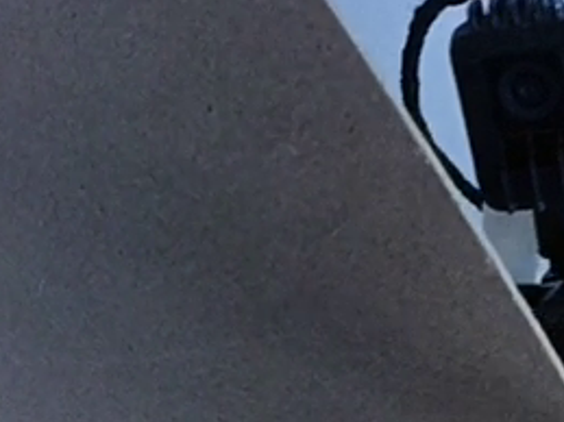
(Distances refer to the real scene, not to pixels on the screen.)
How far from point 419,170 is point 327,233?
0.017 meters

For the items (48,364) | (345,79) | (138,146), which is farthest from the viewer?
(48,364)

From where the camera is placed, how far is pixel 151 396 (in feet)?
0.459

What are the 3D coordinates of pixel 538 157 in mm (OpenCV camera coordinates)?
(62, -12, 178)

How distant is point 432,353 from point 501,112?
0.086m

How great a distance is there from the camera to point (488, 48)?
6.79 inches

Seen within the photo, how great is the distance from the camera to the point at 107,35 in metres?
0.126

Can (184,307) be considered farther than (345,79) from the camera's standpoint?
Yes

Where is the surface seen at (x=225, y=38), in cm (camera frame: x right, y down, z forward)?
(-0.9, -2.6, 11.4)

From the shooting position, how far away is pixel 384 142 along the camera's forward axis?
0.348 feet

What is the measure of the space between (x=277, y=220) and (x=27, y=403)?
8.2 cm

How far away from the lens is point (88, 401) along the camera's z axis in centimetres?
15.0

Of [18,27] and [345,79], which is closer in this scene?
[345,79]

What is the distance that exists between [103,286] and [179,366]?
0.82 inches

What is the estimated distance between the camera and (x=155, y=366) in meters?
0.137

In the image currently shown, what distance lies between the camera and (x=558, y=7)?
16.7 centimetres

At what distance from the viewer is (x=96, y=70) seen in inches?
5.06

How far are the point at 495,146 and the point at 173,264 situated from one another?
0.090 metres

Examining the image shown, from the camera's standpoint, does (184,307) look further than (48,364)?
No

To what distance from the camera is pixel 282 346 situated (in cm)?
12.2

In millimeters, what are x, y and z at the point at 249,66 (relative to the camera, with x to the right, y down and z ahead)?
(-5, -22, 113)

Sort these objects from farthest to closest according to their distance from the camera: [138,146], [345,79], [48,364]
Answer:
[48,364] > [138,146] > [345,79]

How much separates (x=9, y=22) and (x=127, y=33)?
0.098ft
